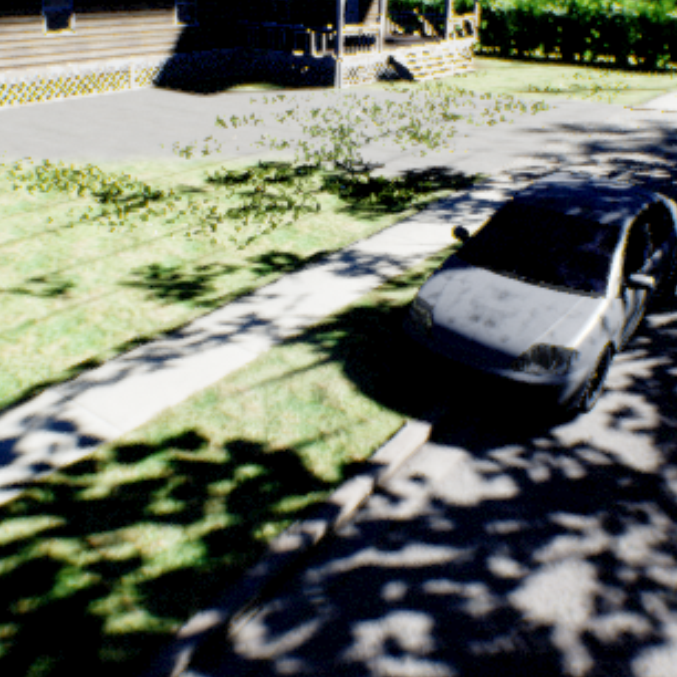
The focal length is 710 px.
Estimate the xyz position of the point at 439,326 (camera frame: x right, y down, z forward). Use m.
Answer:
(0.98, -0.16, 6.95)

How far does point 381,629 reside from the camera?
5033 mm

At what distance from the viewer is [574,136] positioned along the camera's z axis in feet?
58.9

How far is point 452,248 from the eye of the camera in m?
10.6

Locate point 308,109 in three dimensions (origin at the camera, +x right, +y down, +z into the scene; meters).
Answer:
(-0.89, -6.95, 20.51)

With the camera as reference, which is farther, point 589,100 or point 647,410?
point 589,100

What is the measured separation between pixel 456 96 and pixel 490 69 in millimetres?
7236

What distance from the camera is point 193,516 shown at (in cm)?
570

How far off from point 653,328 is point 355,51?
18.5 metres

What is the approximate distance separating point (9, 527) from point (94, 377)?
2.08 m

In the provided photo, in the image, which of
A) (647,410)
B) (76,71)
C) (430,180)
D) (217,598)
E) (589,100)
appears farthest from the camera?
(589,100)

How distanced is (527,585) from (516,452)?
1.50 m

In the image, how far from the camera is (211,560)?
534 cm

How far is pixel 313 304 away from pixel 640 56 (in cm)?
2821

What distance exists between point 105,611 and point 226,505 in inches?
46.8

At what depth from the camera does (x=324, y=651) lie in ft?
16.0

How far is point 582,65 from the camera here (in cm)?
3075

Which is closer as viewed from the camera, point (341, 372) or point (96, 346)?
point (341, 372)

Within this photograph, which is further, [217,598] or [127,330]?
[127,330]

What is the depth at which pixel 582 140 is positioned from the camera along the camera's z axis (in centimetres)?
1745

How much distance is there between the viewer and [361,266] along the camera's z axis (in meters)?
9.99

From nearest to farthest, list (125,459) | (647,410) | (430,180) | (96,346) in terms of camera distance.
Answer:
(125,459), (647,410), (96,346), (430,180)

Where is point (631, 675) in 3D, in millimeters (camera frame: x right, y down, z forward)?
(1812, 2031, 4786)
